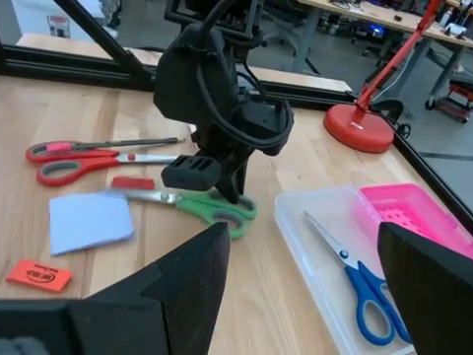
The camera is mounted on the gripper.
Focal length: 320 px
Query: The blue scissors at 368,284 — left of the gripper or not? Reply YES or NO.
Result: NO
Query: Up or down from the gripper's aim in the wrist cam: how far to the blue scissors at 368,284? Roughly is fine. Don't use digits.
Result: one hundred eighty-seven millimetres down
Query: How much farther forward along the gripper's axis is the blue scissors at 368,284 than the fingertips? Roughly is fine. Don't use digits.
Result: two hundred four millimetres
